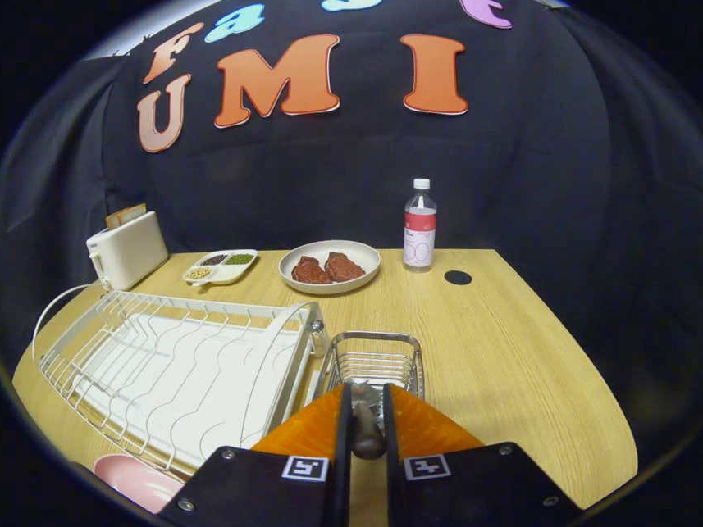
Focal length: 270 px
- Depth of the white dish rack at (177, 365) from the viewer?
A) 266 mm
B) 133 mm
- A
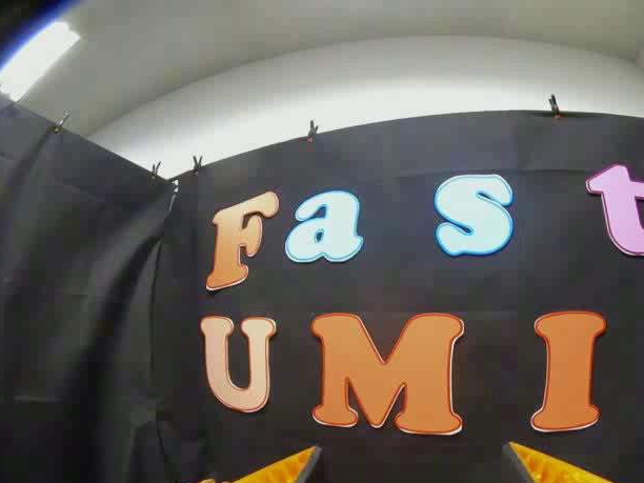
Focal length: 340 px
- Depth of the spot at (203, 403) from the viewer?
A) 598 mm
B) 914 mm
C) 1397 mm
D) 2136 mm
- B
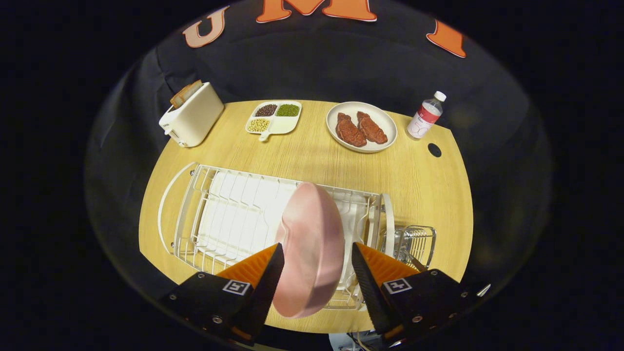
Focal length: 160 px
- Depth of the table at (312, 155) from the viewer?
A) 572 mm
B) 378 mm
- B
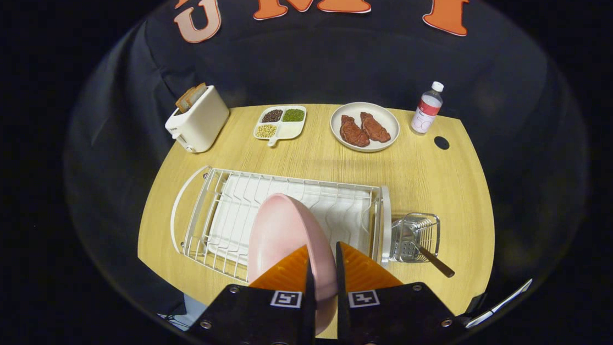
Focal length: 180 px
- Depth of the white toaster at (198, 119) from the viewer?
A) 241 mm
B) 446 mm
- B
